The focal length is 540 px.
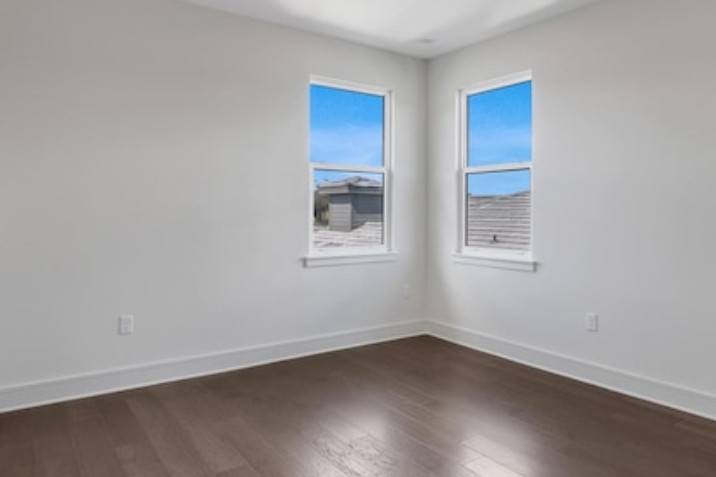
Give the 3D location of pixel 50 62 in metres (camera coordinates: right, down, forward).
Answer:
(-1.84, -1.07, 3.44)

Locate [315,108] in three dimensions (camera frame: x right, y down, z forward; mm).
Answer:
(-342, -1094, 4568)

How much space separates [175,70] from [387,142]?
6.26 ft

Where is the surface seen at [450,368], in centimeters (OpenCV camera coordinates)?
(71, 99, 408)

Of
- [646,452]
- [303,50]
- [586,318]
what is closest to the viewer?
[646,452]

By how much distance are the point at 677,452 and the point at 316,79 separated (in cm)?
363

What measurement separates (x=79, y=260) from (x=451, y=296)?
115 inches

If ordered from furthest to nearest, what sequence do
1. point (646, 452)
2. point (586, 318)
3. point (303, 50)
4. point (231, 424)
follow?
point (303, 50) → point (586, 318) → point (231, 424) → point (646, 452)

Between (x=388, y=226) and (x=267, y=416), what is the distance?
7.33ft

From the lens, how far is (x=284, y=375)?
3992mm

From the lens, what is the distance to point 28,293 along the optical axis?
3441 mm

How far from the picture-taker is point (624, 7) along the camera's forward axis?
3.35 m

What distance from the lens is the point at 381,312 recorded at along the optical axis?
4911mm

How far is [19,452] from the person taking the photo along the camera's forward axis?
2856 millimetres

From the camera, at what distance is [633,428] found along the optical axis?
2873mm

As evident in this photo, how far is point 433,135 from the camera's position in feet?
16.5

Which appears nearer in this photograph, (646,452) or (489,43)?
(646,452)

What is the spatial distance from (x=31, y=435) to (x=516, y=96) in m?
3.92

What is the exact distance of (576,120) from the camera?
146 inches

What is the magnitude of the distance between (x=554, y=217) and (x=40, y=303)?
3.43 meters

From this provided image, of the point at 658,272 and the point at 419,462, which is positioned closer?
the point at 419,462

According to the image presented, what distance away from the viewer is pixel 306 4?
378cm

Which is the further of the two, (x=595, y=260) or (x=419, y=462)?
(x=595, y=260)
